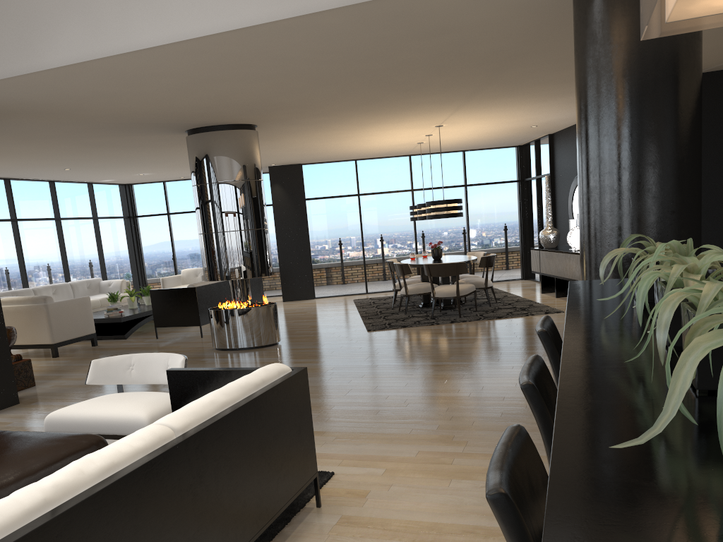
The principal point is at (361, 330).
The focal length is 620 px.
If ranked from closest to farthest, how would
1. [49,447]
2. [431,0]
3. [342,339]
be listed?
[49,447] → [431,0] → [342,339]

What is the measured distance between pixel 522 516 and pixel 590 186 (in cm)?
321

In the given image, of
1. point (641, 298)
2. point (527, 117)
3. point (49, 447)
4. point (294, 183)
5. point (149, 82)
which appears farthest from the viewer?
point (294, 183)

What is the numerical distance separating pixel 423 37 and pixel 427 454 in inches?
118

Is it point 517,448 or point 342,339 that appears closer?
point 517,448

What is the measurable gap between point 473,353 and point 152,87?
396cm

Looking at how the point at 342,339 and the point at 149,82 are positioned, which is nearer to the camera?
the point at 149,82

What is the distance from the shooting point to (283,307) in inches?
472

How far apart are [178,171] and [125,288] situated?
2.49 m

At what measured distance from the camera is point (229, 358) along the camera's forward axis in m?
7.43

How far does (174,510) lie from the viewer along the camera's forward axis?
82.1 inches

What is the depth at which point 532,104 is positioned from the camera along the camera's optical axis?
7896 mm

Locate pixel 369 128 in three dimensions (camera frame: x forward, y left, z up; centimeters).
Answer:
(870, -11, 282)

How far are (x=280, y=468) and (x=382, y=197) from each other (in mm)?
10487

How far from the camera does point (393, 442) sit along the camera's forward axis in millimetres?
4093

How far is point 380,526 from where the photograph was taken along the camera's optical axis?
9.78 feet

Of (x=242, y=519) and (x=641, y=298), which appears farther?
(x=242, y=519)

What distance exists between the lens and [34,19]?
4.50 metres

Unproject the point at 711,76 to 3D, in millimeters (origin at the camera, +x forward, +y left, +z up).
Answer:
(6746, -3787, 2752)

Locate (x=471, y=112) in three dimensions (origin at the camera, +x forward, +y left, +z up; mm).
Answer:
(8087, -1434, 2832)

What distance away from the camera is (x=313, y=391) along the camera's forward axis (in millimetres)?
5574

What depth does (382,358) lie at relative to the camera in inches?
263

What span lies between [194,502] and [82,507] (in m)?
0.53
